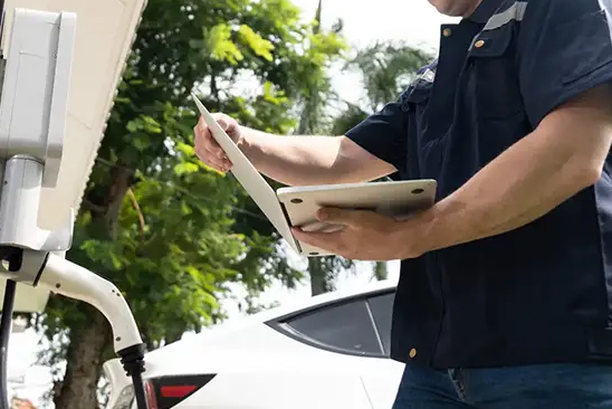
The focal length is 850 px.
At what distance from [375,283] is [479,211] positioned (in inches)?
88.1

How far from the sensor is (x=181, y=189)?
372 inches

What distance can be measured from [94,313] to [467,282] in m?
8.82

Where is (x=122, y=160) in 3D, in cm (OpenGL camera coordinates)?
(-198, 47, -902)

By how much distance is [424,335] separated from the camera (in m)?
1.56

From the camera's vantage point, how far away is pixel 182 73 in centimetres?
942

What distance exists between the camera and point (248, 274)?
1103 cm

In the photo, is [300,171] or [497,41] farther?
[300,171]

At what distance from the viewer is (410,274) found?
1.65m

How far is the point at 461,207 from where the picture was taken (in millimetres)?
1358

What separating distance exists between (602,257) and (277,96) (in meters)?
9.02

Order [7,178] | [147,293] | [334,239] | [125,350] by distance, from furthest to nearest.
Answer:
[147,293] > [334,239] > [125,350] > [7,178]

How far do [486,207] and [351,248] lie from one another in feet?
0.82

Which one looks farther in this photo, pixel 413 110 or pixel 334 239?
pixel 413 110

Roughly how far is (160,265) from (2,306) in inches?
317

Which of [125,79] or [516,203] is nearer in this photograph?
[516,203]

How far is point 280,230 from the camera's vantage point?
1570 mm

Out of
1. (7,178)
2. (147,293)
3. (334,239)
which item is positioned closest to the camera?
(7,178)

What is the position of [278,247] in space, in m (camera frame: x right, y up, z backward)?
(-0.39, -0.61, -12.06)

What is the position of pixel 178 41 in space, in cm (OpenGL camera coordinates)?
(-146, 185, -949)

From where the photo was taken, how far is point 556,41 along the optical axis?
4.55 feet

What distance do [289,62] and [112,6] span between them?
23.3 ft

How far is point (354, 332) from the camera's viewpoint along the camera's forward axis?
135 inches
